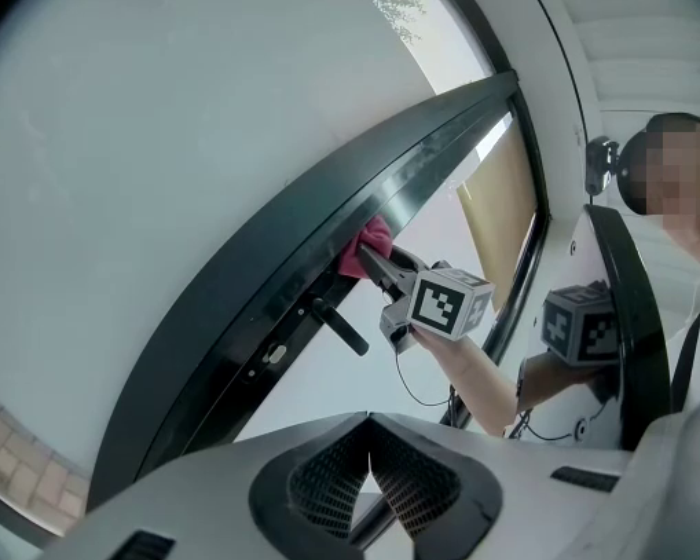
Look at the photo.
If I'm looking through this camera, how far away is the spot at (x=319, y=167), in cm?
26.4 centimeters.
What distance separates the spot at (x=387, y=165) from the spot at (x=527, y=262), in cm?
136.0 centimeters.
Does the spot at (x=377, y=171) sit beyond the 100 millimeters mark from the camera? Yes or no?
Yes.
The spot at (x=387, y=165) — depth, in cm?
32.0 centimeters.
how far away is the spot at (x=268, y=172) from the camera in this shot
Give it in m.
0.285 meters.
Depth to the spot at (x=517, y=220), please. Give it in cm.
91.8 centimeters.
